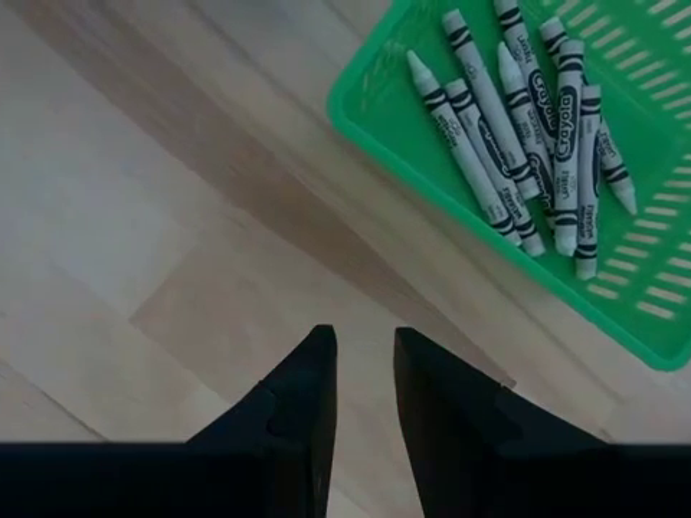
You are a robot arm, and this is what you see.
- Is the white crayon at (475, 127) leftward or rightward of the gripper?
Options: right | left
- right
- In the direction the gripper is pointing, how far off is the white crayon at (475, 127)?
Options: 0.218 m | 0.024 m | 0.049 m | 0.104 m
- 0.104 m
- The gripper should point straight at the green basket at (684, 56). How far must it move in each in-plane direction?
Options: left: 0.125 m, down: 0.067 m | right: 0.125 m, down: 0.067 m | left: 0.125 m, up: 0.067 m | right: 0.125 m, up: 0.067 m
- right: 0.125 m, up: 0.067 m
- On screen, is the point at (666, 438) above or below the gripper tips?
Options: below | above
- below
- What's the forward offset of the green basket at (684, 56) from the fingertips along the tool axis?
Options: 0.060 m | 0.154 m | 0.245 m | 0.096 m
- 0.096 m
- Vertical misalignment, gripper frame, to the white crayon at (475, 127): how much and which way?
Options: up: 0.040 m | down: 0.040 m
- up: 0.040 m
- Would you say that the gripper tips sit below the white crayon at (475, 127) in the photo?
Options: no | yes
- yes
